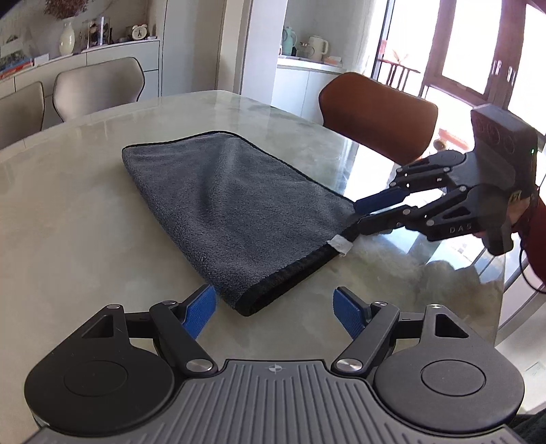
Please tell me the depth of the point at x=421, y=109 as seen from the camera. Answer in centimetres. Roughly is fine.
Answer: Estimated at 72cm.
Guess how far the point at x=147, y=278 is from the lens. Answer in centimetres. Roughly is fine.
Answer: I'd say 18cm.
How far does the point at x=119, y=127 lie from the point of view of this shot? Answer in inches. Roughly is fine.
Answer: Around 16in.
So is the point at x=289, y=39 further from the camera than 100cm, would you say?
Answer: Yes
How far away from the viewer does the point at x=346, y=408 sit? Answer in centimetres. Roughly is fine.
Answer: The camera is 4cm from the point at x=346, y=408.
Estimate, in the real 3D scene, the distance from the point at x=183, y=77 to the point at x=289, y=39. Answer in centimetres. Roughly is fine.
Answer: ~118cm
